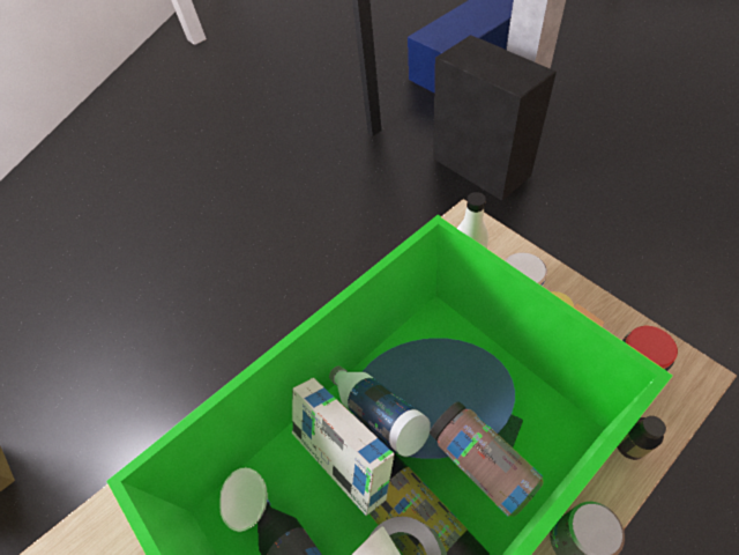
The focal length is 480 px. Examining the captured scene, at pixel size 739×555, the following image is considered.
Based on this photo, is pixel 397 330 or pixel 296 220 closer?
pixel 397 330

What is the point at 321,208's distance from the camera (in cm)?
213.4

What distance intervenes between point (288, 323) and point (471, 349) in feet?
3.51

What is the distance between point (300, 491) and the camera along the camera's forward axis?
77.2 cm

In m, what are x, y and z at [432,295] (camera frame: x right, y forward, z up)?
(0.124, 0.946, -0.035)

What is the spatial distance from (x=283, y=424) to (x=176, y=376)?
1.06 meters

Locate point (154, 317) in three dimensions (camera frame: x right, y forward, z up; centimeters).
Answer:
(-84.6, 188.3, -15.7)

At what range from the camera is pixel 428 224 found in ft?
2.57

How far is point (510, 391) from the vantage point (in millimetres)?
760

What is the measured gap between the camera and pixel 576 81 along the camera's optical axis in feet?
8.13

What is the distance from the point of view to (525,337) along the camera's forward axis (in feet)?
2.60

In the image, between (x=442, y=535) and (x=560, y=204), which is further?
(x=560, y=204)

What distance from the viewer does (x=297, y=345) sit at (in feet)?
2.29

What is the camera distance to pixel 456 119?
1.96 m

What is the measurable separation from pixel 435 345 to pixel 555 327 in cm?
24.0

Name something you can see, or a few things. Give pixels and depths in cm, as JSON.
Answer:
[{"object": "bowl", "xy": [243, 498], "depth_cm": 74.1}, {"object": "bottle", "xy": [382, 411], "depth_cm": 68.4}, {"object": "box", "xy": [342, 445], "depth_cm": 63.3}]

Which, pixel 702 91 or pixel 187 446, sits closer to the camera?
pixel 187 446

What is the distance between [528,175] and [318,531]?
1.77m
